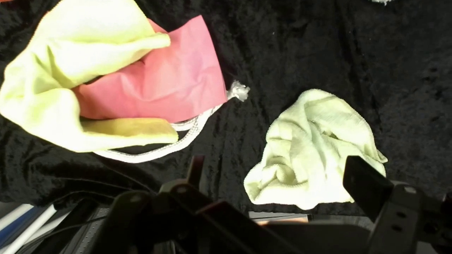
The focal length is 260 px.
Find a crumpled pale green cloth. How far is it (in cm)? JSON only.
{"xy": [314, 141], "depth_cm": 31.0}
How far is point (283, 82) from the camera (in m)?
0.344
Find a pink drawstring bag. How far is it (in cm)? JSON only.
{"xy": [159, 85], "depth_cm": 32.6}
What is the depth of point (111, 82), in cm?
31.1
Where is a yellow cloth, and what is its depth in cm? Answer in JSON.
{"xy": [81, 60], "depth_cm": 27.7}
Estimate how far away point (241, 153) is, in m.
0.398
